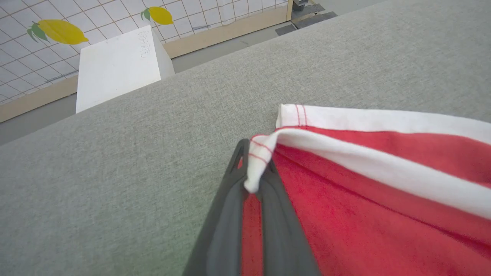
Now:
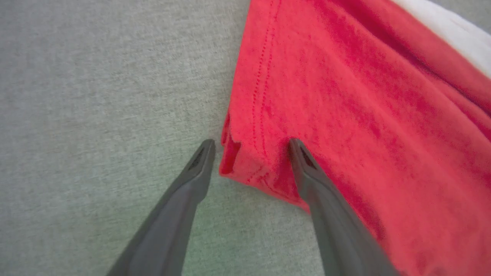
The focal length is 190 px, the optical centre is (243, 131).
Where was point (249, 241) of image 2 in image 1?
out of view
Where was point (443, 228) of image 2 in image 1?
out of view
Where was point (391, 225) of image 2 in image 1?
out of view
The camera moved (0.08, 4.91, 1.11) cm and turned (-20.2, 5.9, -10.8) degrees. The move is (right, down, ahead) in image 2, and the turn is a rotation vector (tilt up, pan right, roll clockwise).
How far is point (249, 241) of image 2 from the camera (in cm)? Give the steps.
Match in image 1: out of view, so can't triangulate
Depth by eye ≈ 10.2 cm
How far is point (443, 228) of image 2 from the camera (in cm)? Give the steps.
Match in image 1: out of view, so can't triangulate
Depth by eye ≈ 11.0 cm
